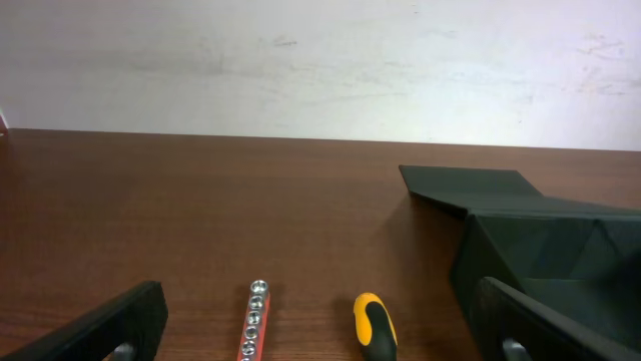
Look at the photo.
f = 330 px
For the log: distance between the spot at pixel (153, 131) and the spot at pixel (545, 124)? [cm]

76

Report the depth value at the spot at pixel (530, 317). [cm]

7

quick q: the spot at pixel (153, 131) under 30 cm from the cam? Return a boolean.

False

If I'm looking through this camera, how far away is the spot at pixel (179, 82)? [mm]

573

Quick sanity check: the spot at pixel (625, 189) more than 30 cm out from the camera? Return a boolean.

True

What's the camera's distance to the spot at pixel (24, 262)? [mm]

320

